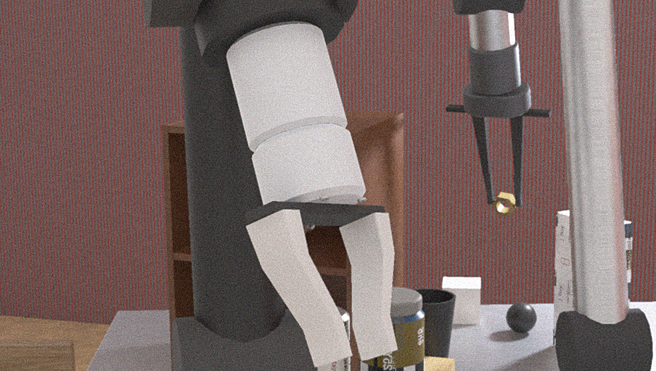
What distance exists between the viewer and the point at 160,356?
1450 millimetres

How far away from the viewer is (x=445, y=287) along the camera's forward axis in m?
1.555

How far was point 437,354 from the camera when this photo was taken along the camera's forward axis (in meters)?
1.374

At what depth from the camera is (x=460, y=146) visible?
4015 millimetres

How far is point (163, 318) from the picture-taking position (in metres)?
1.600

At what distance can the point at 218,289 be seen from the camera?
1.021 metres

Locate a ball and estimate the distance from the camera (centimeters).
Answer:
(521,318), 150.1 centimeters

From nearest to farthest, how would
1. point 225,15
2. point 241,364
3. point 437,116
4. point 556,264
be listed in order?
point 225,15 < point 241,364 < point 556,264 < point 437,116

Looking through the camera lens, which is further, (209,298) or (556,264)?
(556,264)

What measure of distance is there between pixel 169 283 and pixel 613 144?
540 millimetres

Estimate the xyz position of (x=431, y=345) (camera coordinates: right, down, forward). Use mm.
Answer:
(121, 187, 1369)

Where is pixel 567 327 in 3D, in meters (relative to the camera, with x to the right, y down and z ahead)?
(0.222, 0.132, 1.083)

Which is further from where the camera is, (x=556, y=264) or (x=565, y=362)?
(x=556, y=264)

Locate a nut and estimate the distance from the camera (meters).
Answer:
[502,209], 1.462 meters

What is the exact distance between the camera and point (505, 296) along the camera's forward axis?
4072 millimetres

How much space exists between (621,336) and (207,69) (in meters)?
0.445

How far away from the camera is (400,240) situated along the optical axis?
140.3 cm

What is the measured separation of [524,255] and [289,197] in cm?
348.4

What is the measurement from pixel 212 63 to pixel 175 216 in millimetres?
677
